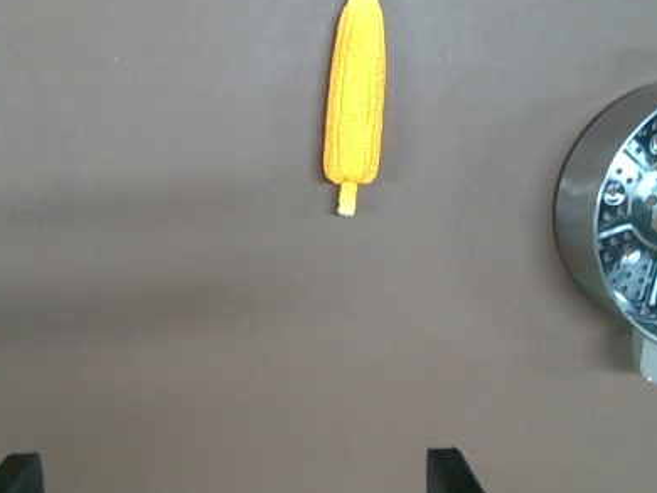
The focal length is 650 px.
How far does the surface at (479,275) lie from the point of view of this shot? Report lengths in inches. around 24.9 inches
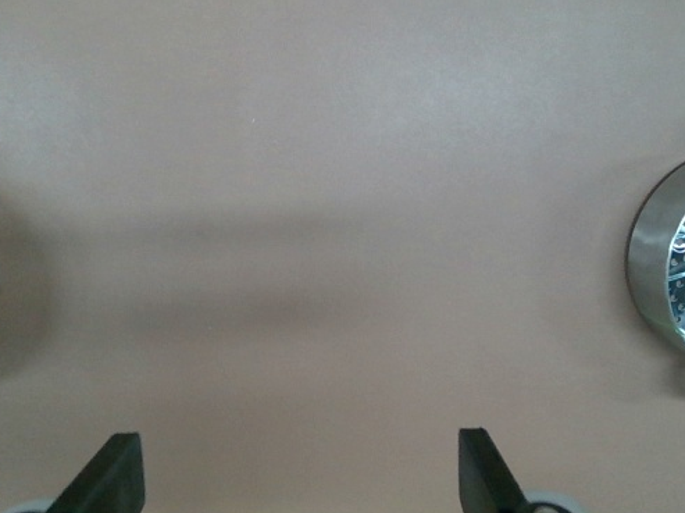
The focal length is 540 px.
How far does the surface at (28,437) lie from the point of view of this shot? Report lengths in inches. around 26.2 inches
